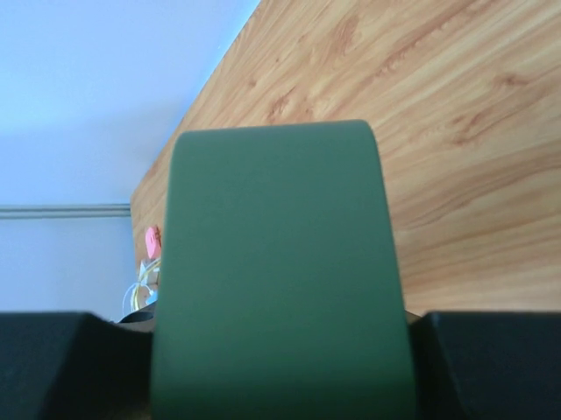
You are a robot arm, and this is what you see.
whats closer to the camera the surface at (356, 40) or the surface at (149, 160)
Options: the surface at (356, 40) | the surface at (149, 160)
the surface at (356, 40)
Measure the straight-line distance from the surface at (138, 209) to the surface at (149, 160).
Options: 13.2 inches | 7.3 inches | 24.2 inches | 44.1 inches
7.3 inches
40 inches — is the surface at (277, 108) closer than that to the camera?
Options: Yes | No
Yes
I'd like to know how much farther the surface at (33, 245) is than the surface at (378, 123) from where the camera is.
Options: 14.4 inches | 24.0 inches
24.0 inches
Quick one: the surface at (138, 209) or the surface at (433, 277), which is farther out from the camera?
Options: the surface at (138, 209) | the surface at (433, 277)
the surface at (138, 209)
